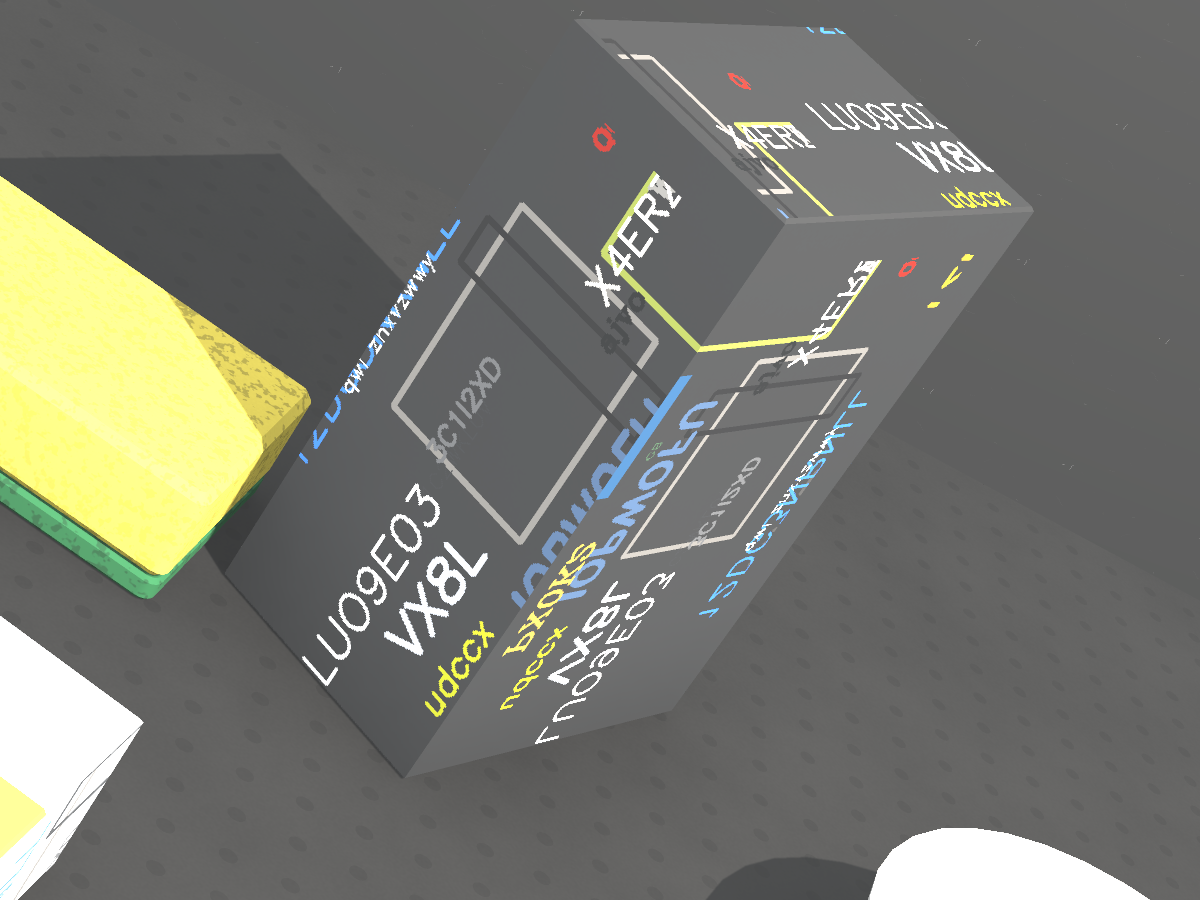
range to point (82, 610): 70.3 centimeters
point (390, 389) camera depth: 70.9 centimeters
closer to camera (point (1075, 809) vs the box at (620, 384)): the box at (620, 384)
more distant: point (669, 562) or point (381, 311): point (381, 311)
